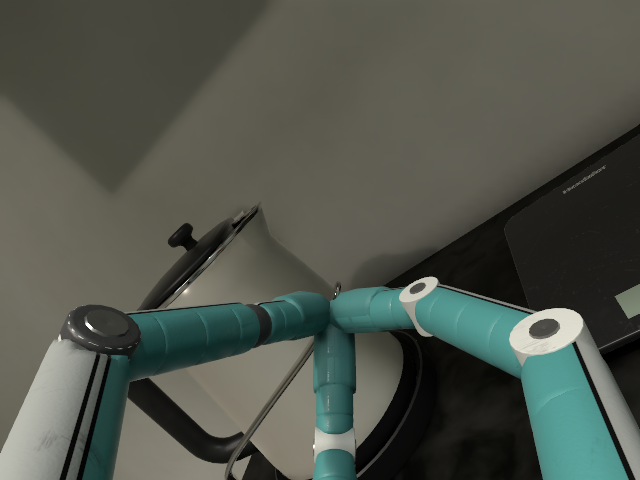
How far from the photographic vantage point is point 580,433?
66 mm

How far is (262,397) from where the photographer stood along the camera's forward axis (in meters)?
0.351

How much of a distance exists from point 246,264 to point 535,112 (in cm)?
34.5

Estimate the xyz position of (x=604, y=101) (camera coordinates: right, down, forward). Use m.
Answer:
(0.284, -0.138, 0.468)

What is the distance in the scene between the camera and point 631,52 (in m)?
0.443

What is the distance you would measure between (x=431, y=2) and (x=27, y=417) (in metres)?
0.494

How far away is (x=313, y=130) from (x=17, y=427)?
20.13 inches

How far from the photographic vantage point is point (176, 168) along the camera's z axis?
62.3 cm

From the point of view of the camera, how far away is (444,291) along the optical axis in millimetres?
129

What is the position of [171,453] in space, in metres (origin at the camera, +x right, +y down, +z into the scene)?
(-0.306, 0.440, 0.965)

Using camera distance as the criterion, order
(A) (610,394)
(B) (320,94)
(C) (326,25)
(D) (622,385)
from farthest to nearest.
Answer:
(B) (320,94), (C) (326,25), (D) (622,385), (A) (610,394)

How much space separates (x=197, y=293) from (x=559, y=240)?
0.970 ft

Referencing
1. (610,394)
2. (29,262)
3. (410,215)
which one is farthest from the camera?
(29,262)

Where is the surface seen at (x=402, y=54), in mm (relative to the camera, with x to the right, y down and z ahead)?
(86, -194, 490)

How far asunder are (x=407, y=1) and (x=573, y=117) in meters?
0.207

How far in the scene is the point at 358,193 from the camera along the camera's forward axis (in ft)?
1.902

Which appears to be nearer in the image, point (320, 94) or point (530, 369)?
point (530, 369)

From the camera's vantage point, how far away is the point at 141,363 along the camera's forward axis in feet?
0.315

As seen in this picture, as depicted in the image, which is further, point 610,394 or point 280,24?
point 280,24

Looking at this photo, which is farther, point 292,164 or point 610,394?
point 292,164

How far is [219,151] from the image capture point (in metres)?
0.596

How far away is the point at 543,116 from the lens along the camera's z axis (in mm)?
488

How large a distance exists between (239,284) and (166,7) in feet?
1.178
